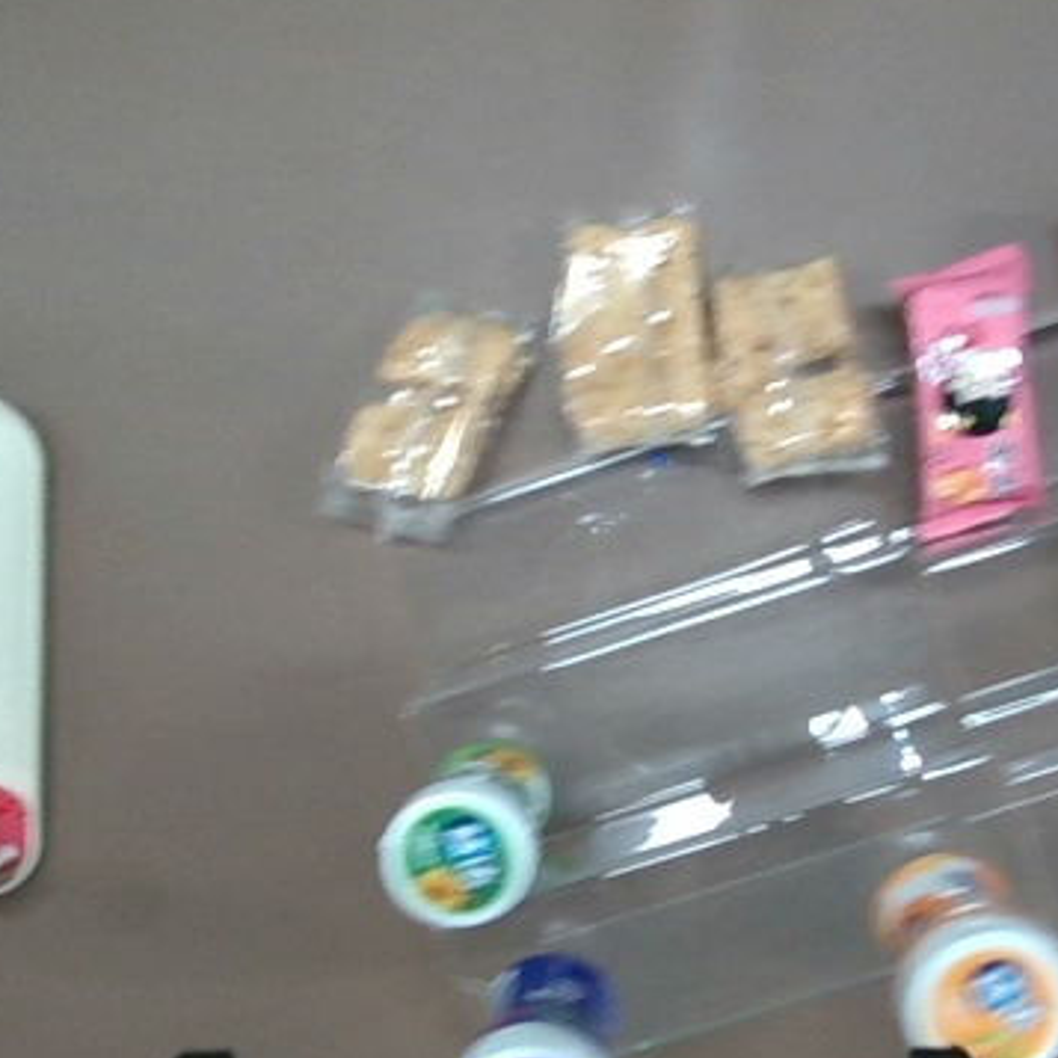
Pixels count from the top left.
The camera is 58.7cm above the table.
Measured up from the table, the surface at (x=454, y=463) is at 4.3cm.
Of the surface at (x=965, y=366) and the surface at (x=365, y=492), the surface at (x=965, y=366) is higher.
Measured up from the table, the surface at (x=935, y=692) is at 0.0cm.
